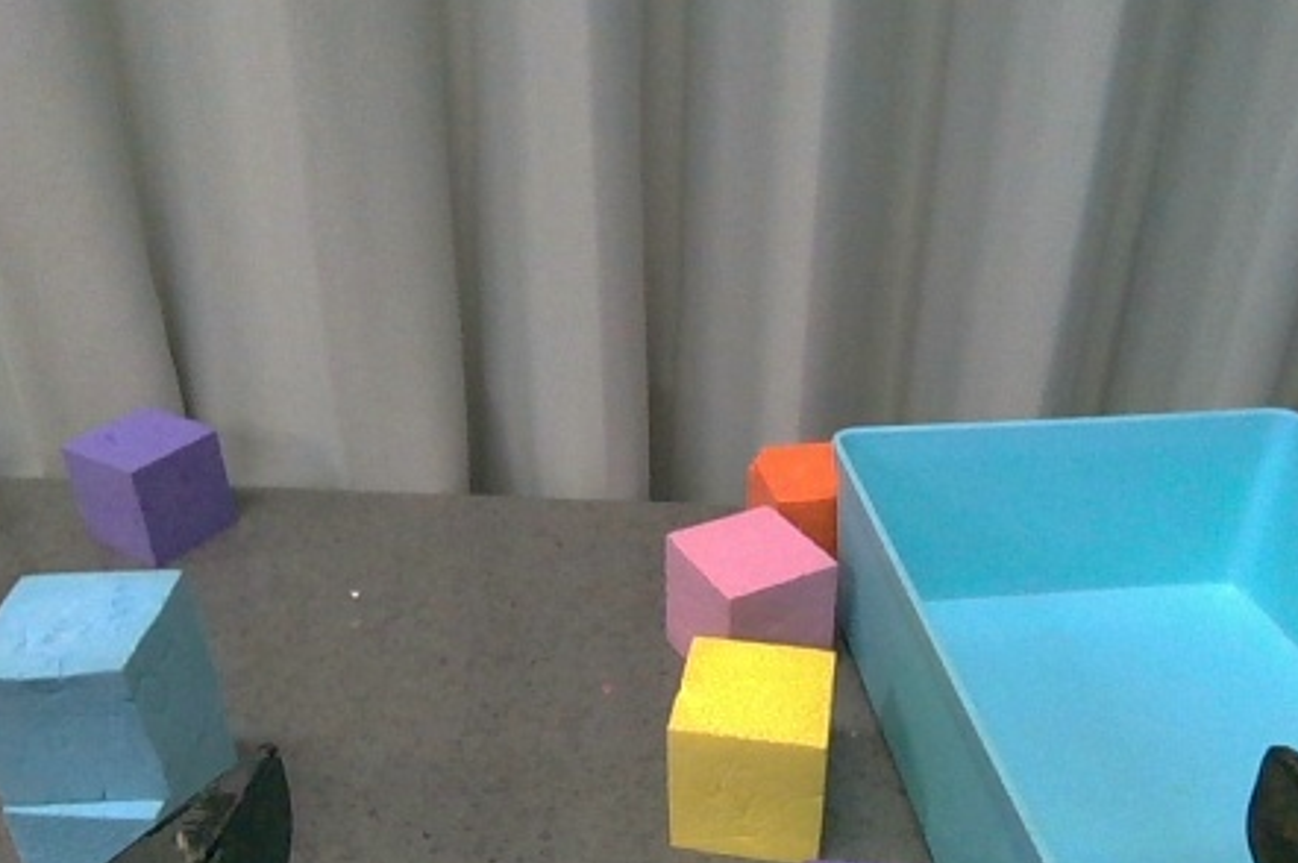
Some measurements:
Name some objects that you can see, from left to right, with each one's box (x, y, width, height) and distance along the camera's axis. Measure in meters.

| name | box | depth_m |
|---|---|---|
| purple cube | [62, 408, 173, 159] | 0.622 |
| pink cube | [664, 508, 173, 147] | 0.517 |
| yellow cube | [667, 637, 167, 226] | 0.429 |
| orange cube | [746, 440, 91, 118] | 0.597 |

